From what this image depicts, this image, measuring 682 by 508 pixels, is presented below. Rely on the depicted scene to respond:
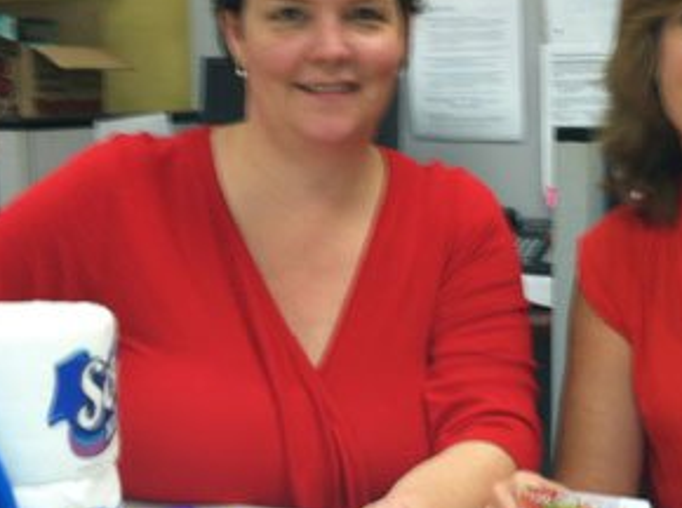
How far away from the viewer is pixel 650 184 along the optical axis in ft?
5.24

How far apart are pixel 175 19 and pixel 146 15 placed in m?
0.08

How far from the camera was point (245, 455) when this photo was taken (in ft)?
4.75

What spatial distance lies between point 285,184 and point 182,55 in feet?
6.38

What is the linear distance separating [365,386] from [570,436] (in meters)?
0.25

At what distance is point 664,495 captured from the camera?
1.51 metres

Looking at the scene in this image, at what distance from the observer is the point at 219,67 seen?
2835 millimetres

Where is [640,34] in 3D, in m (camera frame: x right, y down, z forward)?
(0.36, -0.26, 1.53)

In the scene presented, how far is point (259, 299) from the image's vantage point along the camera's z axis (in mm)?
1497

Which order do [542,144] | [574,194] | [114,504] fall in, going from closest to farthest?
1. [114,504]
2. [574,194]
3. [542,144]

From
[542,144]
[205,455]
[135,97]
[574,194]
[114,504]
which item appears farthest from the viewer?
[135,97]

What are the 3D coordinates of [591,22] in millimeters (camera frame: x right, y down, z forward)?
(507, -470, 2601)

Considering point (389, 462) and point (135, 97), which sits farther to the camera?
point (135, 97)

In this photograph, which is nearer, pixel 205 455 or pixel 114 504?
pixel 114 504

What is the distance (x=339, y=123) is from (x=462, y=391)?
1.14 feet

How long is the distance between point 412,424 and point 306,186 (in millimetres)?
323

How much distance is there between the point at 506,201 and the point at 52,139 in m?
0.95

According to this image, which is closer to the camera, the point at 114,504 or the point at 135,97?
the point at 114,504

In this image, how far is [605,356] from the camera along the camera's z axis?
1509 mm

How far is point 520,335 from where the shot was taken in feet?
5.02

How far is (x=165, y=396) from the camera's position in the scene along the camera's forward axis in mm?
1465

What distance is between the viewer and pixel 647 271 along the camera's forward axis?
151 cm

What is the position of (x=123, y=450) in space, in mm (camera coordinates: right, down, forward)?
(-235, 215, 1447)
